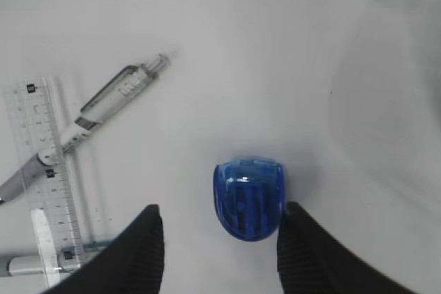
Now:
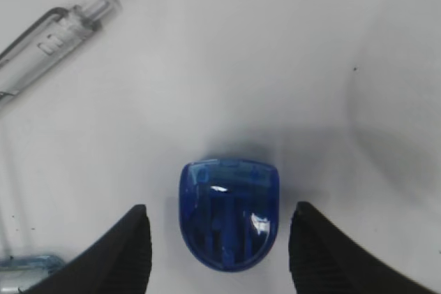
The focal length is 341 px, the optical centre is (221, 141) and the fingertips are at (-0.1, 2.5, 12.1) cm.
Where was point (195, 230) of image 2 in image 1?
[225, 211]
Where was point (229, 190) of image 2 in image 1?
[249, 181]
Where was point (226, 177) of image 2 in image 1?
[245, 172]
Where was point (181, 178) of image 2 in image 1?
[214, 174]
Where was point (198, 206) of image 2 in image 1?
[227, 194]
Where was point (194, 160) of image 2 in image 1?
[223, 162]
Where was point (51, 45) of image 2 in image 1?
[126, 89]
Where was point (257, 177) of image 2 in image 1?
[267, 172]
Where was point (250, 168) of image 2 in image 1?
[262, 166]
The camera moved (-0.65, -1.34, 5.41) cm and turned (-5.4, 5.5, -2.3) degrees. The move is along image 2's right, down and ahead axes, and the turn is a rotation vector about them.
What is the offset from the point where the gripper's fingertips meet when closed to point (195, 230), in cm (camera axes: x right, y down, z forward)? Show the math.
In image 1: (225, 211)
Lens distortion: small
Without the rotation = (225, 211) rotated by (5.4, -5.5, 2.3) degrees = (190, 178)
Parallax in y = 178 - 230 = -52 px
Pixels from centre = 178 - 141 = 37 px
Depth = (focal length · move down - pixels from centre · move ahead) / parallax = (341 · (-1.34) - 37 · 5.41) / (-52) = (-456.94 - 200.17) / (-52) = -657.11 / (-52) = 12.6 cm
Right of the camera = (x - centre x) · depth / focal length = (195 - 221) · 12.6 / 341 = -1.0 cm
Down from the camera = (y - centre y) · depth / focal length = (230 - 141) · 12.6 / 341 = 3.3 cm
From the fingertips = (right, down, depth) - fingertips = (-1.0, 3.3, 12.6) - (-0.1, 2.5, 12.1) = (-0.9, 0.8, 0.5) cm
Between the fingers? yes
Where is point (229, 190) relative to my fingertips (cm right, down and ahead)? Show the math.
In image 1: (249, 181)
Lens distortion: small
Without the rotation = (249, 181) rotated by (5.4, -5.5, 2.3) degrees = (215, 149)
Parallax in y = 149 - 190 = -41 px
Pixels from centre = 149 - 141 = 8 px
Depth = (focal length · move down - pixels from centre · move ahead) / parallax = (341 · (-1.34) - 8 · 5.41) / (-41) = (-456.94 - 43.28) / (-41) = -500.22 / (-41) = 12.2 cm
Right of the camera = (x - centre x) · depth / focal length = (229 - 221) · 12.2 / 341 = 0.3 cm
Down from the camera = (y - centre y) · depth / focal length = (190 - 141) · 12.2 / 341 = 1.8 cm
From the fingertips = (right, down, depth) - fingertips = (0.3, 1.8, 12.2) - (-0.1, 2.5, 12.1) = (0.4, -0.7, 0.1) cm
Between the fingers? yes
